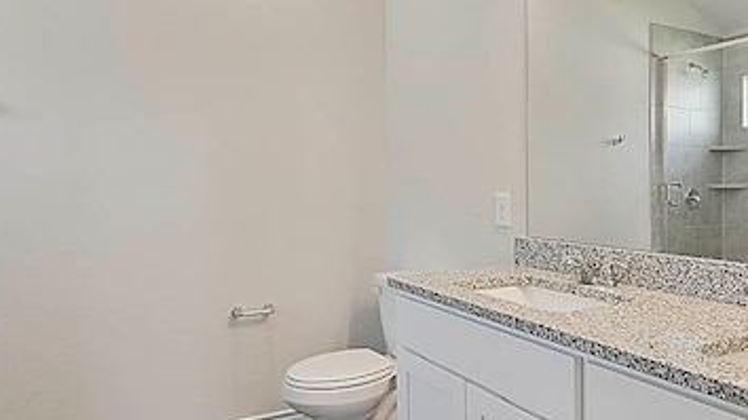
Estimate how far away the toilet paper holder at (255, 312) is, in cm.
265.9
